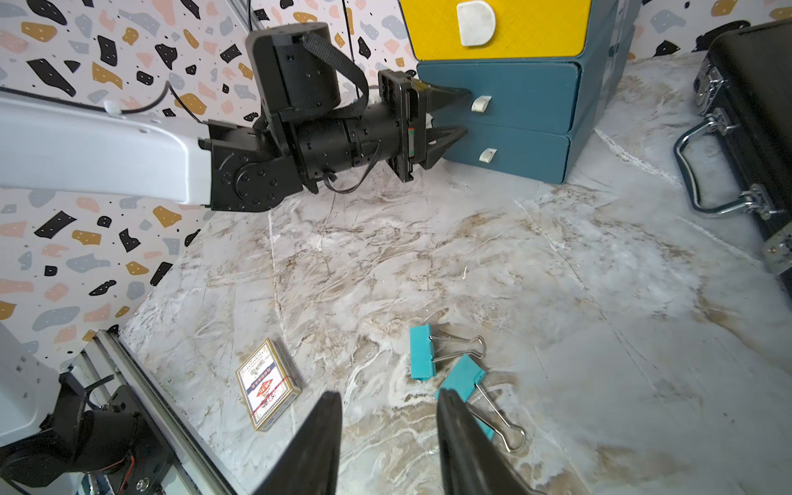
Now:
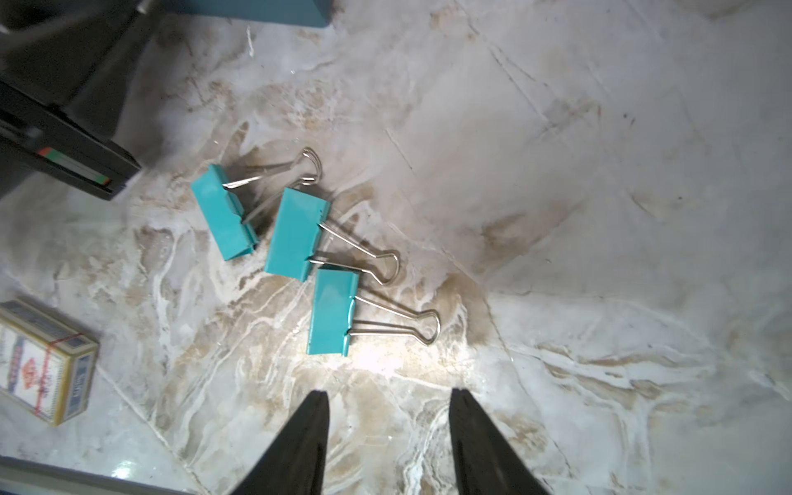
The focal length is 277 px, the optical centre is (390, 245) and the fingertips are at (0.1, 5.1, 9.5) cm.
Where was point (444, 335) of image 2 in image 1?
out of view
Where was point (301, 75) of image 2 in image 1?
[488, 298]
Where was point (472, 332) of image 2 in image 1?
out of view
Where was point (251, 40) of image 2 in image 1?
[466, 272]
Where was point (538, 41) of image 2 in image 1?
[649, 339]
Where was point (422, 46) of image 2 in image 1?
[567, 312]
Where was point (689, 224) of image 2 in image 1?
out of view
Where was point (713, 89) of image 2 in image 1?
out of view
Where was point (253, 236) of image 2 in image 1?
[434, 372]
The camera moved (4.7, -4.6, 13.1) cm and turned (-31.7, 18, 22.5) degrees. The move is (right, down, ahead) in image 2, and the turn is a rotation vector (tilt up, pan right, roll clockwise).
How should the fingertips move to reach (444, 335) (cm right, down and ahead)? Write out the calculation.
Same point in image 1: out of view, so can't triangulate
Estimated depth ≈ 17.2 cm
Right of the camera ≈ 3.4 cm
Down from the camera ≈ 5.2 cm
From the fingertips = (right, down, depth) - fingertips = (3.4, 5.2, 17.2) - (0.1, 5.1, 9.5) = (3.3, 0.1, 7.7) cm
If I closed now, would that point be between the fingertips? no
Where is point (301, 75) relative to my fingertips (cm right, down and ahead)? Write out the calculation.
Same point in image 1: (488, 298)
Lens distortion: small
With the camera's turn undone = (488, 298) rotated by (31.7, -18, -22.5) degrees = (383, 117)
Shift in x = 383 - 301 = 82 px
Pixels from centre = 383 - 390 = -7 px
Depth = (focal length × move right - pixels from centre × move ahead) / shift = (277 × 4.7 - (-7) × 13.1) / 82 = (1301.9 - (-91.7)) / 82 = 1393.6 / 82 = 17.0 cm
Right of the camera ≈ -5.4 cm
Down from the camera ≈ -9.7 cm
From the fingertips = (right, down, depth) - fingertips = (-5.4, -9.7, 17.0) - (0.1, 5.1, 9.5) = (-5.5, -14.8, 7.5) cm
If I closed now, would that point be between the fingertips? no
